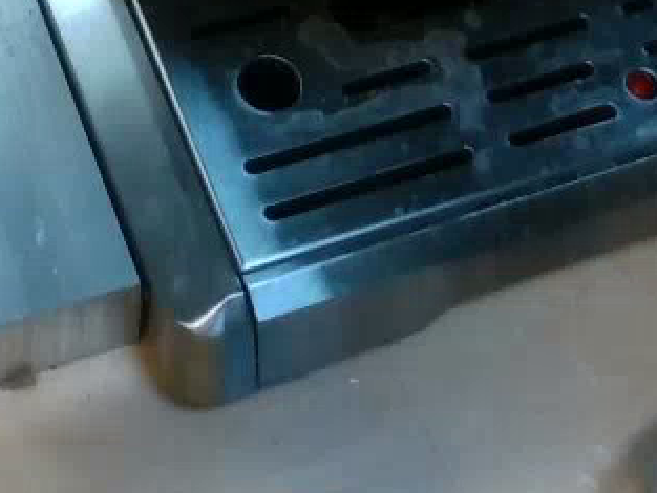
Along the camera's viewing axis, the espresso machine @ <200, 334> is 13.7 inches out.
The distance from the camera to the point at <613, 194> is 15.2 inches.
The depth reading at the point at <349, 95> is 14.9 inches.
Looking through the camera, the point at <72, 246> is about 13.8 inches away.
